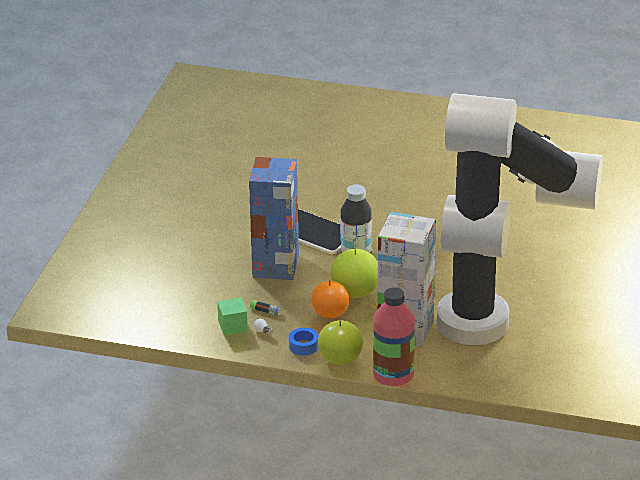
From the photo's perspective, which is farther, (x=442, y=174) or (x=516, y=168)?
(x=442, y=174)

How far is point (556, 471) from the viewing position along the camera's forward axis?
428.0 cm

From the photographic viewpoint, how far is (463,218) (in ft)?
11.369

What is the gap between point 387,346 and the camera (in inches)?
135.66

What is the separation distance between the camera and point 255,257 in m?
3.702

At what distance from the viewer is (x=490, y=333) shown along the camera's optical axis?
11.668 ft

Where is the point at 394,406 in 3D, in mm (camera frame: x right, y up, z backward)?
(145, -325, -4446)

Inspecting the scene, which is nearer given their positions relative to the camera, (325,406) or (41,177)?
(325,406)

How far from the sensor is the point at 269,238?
367.7 cm

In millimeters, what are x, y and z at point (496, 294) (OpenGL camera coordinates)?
(280, -87, -3620)

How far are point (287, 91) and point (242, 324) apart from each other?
2.433 ft

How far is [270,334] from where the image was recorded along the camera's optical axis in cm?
358.7

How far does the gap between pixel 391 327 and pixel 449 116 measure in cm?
32.9

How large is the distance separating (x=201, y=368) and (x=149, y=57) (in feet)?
6.974

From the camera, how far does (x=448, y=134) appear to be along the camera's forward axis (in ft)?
11.126

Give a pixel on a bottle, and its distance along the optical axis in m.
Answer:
[356,221], 3.703 m

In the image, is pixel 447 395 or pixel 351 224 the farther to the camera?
pixel 351 224

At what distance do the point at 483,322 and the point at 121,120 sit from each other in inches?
77.16
